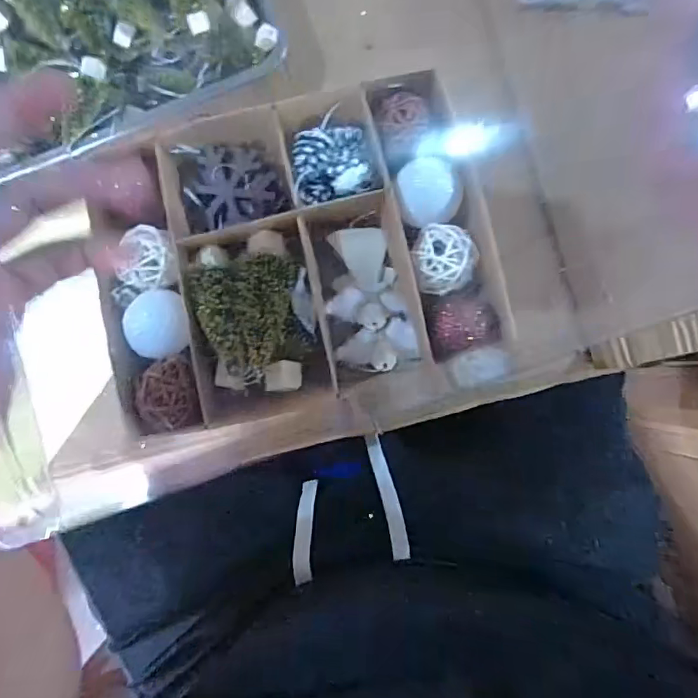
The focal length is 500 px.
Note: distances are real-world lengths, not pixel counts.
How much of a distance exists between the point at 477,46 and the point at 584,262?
0.740 feet

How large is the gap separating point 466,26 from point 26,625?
1.836 feet

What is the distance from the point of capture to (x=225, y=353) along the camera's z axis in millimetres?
255

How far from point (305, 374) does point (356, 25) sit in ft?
1.262

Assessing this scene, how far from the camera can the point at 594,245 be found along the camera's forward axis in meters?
0.437

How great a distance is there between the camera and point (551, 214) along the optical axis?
1.474 ft

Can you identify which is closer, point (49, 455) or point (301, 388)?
point (301, 388)

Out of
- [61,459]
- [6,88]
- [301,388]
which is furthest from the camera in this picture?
[61,459]

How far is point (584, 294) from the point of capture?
0.450 meters

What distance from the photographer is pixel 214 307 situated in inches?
10.17

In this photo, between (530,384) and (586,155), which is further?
(530,384)

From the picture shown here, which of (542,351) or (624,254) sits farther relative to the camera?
(542,351)

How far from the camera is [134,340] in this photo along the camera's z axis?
0.276m

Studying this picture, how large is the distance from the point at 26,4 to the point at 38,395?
0.329 metres

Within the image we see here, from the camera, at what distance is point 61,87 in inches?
15.79

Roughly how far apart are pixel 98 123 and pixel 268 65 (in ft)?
0.523

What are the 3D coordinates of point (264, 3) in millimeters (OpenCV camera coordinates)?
(-78, -319, 436)

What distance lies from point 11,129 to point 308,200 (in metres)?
0.337

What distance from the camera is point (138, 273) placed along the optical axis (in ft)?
0.906

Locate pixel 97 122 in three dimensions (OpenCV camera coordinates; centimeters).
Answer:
(-22.3, -20.1, 41.7)

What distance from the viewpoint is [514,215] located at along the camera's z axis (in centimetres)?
47.2

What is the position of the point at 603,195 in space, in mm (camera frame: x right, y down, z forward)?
(209, -127, 423)

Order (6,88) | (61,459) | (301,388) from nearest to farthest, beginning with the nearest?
(301,388) < (6,88) < (61,459)
